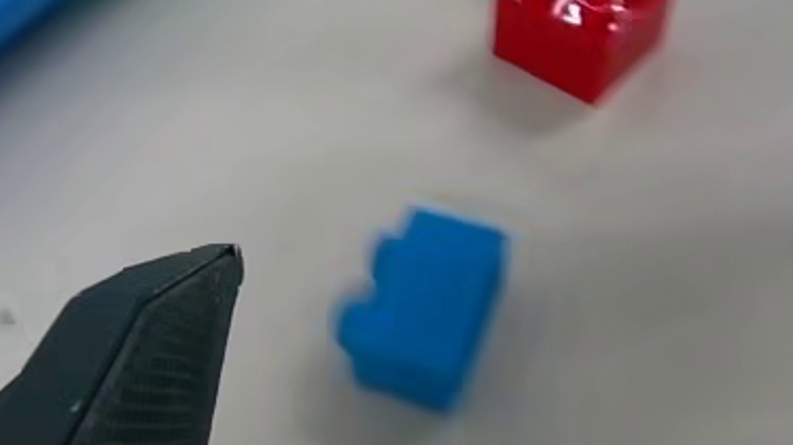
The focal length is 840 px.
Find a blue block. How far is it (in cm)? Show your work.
Pixel: (412, 337)
Edges: (388, 392), (451, 217)
Size in the image = sqrt((451 - 388)**2 + (392 - 217)**2) = 186 px
Actual size ~ 3.5 cm
Depth = focal length * actual size / size in the image = 840 * 3.5 / 186 = 15.8 cm
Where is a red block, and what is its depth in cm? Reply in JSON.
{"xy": [582, 11], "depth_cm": 19.7}
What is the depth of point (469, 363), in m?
0.153
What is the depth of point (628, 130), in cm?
20.0
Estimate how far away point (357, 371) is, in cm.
15.2
